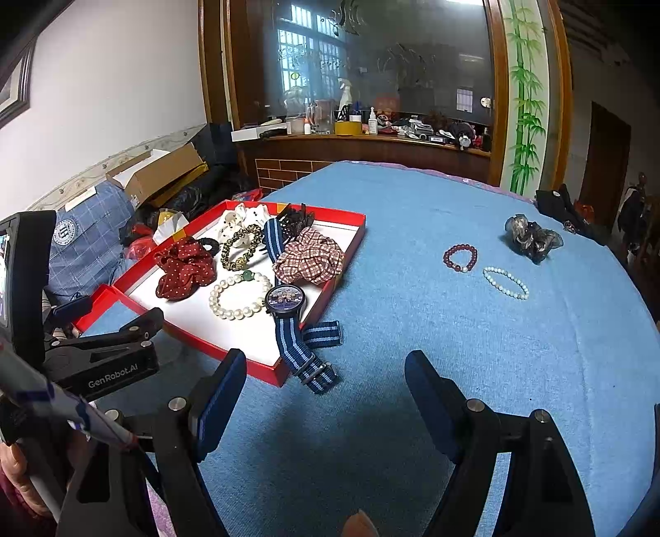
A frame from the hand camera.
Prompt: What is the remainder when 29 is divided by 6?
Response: The remainder is 5

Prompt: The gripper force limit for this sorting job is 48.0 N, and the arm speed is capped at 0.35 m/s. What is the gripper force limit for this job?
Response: The gripper force limit is 48.0 N.

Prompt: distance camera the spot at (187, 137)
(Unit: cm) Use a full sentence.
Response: The camera sees the spot at (187, 137) at a depth of 129 centimeters.

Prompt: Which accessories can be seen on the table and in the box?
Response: There are beaded bracelets, hair scrunchies and a watch.

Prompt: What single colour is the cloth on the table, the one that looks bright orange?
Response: Blue

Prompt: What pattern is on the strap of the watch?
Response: The watch strap has dark blue and white stripes.

